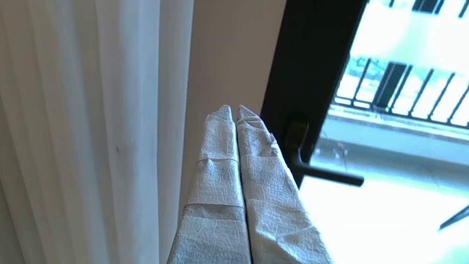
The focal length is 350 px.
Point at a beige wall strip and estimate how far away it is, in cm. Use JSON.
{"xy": [230, 23], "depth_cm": 41.7}
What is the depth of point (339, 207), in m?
1.832
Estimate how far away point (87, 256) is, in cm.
42.7
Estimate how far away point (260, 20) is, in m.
0.420
